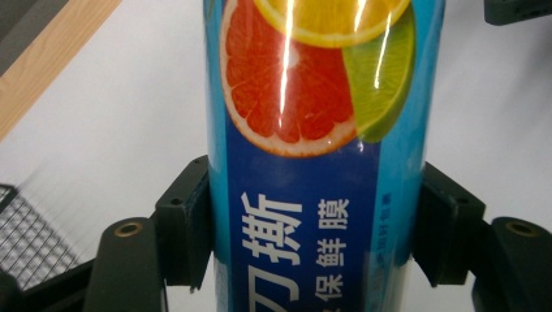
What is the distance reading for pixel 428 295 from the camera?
222mm

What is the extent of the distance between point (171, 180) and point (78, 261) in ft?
0.386

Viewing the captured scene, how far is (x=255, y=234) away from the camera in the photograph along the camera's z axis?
6.2cm

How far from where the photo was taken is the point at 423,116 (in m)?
0.060

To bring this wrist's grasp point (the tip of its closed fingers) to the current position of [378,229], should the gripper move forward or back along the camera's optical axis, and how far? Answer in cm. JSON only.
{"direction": "back", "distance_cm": 5.4}

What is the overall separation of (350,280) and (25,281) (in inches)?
13.57

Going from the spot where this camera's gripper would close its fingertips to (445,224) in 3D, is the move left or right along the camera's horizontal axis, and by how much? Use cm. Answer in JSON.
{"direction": "right", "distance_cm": 2.9}

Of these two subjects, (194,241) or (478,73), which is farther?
(478,73)

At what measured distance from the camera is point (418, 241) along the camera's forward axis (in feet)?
0.246

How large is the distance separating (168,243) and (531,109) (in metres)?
0.309

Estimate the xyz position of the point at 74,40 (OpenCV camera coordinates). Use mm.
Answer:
(-248, -142, 345)

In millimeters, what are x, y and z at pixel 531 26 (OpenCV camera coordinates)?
(236, -120, 259)

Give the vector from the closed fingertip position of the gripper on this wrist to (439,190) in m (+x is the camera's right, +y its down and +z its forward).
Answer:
(0.030, 0.001, -0.045)

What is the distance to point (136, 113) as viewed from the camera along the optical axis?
0.977 ft

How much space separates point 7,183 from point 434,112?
430 millimetres

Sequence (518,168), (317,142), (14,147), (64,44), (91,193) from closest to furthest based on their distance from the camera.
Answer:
(317,142)
(518,168)
(91,193)
(14,147)
(64,44)

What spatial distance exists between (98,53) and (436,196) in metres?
0.374

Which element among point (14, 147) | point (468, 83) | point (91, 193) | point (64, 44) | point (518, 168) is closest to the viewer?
point (518, 168)

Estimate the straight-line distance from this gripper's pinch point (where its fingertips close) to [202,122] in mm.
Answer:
195

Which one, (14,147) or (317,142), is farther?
(14,147)

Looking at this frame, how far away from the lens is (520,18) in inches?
7.69

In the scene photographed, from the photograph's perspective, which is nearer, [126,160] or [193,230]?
[193,230]

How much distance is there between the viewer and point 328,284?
62 mm

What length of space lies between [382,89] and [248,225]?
40mm

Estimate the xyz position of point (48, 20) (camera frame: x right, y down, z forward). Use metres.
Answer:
(-0.294, -0.176, 0.363)

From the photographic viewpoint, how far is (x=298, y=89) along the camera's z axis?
53 mm

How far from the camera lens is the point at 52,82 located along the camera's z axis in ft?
1.055
